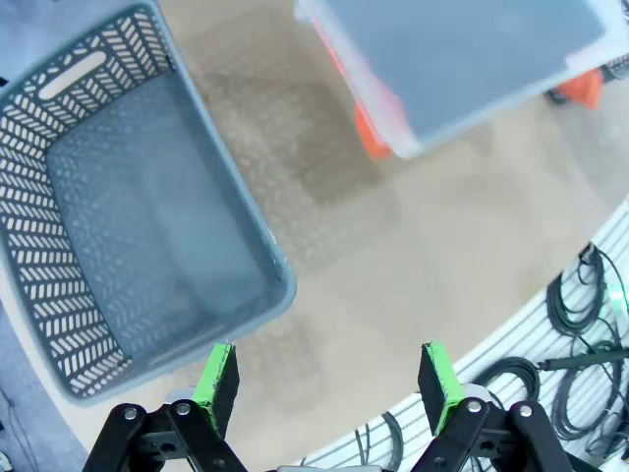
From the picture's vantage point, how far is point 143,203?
370 millimetres

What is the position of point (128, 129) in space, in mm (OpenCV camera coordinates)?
(-221, -127, 373)

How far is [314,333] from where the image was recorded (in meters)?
0.397

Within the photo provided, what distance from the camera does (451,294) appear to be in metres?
0.439

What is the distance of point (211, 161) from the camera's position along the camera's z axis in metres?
0.392

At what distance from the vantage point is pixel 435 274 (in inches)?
17.20

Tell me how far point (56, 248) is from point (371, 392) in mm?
403

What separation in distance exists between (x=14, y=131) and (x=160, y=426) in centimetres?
38.9

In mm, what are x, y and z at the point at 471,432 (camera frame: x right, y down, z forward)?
(46, 57, 85)

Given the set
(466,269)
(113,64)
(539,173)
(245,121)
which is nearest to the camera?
(113,64)

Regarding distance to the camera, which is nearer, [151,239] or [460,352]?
[151,239]

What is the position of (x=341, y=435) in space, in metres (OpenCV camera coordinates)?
(0.034, 0.242, 0.387)

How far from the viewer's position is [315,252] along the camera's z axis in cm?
40.8

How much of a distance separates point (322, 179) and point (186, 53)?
0.248m

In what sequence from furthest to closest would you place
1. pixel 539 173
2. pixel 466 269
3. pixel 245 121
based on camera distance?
pixel 539 173 → pixel 466 269 → pixel 245 121

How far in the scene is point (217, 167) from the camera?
1.288ft

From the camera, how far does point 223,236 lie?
385 millimetres

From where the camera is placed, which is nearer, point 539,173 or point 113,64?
point 113,64

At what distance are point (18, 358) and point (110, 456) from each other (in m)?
1.546

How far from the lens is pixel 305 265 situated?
0.404 metres

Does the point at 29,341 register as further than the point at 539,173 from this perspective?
No

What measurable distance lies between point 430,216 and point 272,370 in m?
0.273

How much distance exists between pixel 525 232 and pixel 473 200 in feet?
0.364
